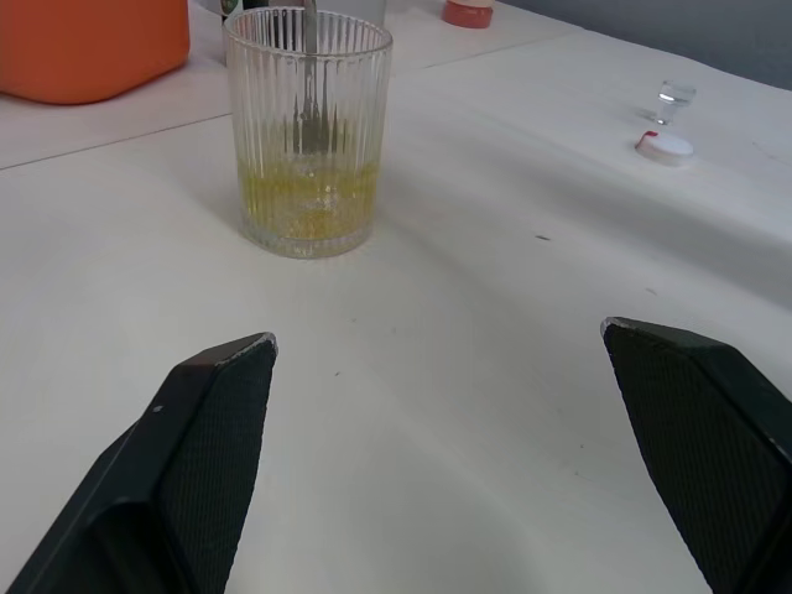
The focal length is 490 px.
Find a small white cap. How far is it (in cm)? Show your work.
Position in the image: (661, 147)
Edges: (640, 140), (691, 157)
Size in pixels = sqrt((691 - 640)^2 + (157 - 140)^2) = 54 px
Actual size: about 3.8 cm
Depth = focal length * actual size / size in pixels = 490 * 3.8 / 54 = 34.5 cm
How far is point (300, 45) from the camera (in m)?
0.218
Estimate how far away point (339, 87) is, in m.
0.181
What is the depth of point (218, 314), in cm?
20.4
